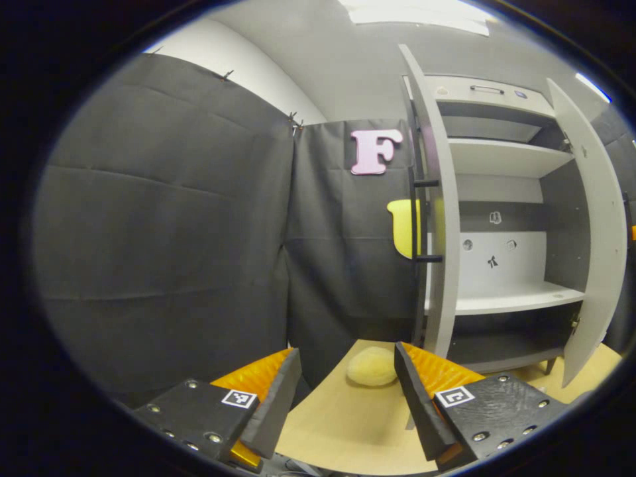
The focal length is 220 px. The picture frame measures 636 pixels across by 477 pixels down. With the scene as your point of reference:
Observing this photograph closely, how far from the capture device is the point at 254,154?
3.046ft

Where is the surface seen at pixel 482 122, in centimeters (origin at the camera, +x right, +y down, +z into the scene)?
(54.1, -46.4, 45.2)

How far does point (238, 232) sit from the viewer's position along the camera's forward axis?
2.761ft

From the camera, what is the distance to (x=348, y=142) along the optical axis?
1.02 metres

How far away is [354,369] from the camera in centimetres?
56.1

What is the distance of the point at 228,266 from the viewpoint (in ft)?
2.55

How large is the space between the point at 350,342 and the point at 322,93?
311.3 cm

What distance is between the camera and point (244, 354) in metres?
0.75

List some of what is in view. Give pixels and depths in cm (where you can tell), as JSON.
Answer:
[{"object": "wooden table", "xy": [346, 423]}, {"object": "open cabinet", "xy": [505, 199], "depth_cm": 53.8}]

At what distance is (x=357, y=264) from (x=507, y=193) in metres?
0.72

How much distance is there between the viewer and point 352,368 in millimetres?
569

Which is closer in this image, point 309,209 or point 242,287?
point 242,287

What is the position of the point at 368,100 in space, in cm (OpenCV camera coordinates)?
(61.9, -217.5, 228.3)

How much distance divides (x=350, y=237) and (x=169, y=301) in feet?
2.59

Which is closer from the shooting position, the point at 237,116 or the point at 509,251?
the point at 509,251

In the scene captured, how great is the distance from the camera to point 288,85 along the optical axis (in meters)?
1.81

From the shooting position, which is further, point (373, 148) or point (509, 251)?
point (373, 148)

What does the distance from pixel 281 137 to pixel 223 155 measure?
464 millimetres
